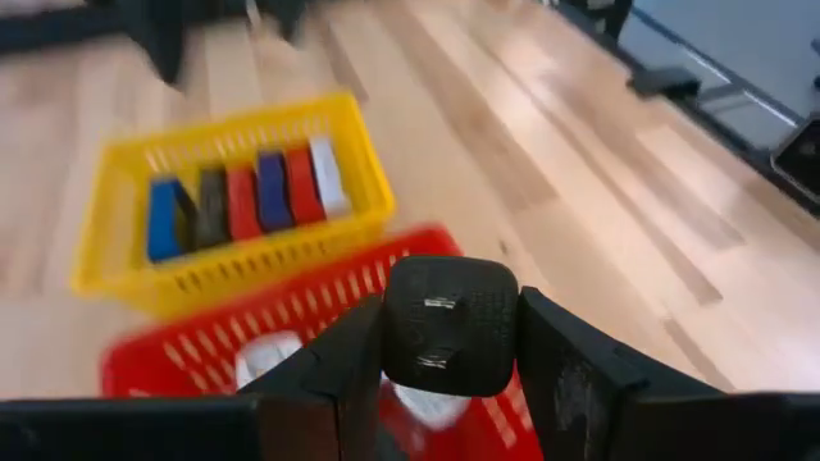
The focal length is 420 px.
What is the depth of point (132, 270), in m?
0.220
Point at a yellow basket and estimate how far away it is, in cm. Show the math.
Position in the image: (167, 288)
Edge pixels: (81, 244), (383, 175)
Size in the image = sqrt((383 - 81)**2 + (244 - 175)**2) = 310 px
Real size ~ 15.0 cm
Depth = focal length * real size / size in the image = 420 * 15.0 / 310 = 20.3 cm
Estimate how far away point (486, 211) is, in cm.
27.9
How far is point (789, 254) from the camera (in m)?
0.250
